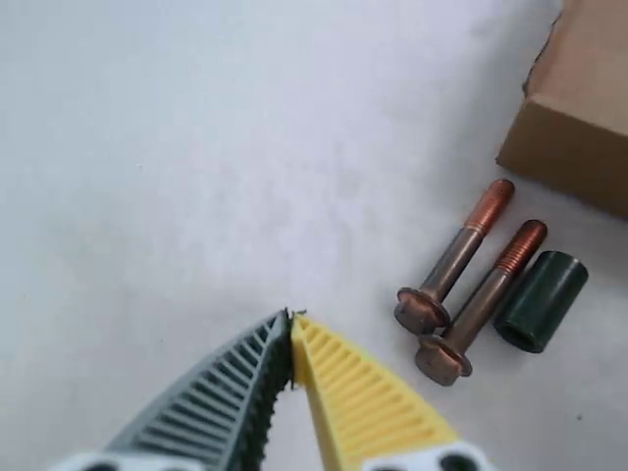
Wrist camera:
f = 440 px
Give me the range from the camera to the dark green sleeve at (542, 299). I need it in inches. Roughly 5.8 in.
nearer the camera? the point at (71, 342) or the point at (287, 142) The closer one is the point at (71, 342).
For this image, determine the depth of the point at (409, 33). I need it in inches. Approximately 8.5 in.
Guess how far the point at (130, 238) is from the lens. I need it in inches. The camera is 7.3 in from the point at (130, 238).
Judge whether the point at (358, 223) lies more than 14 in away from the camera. nope
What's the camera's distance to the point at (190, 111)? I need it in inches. The point at (190, 111) sits about 8.2 in away.
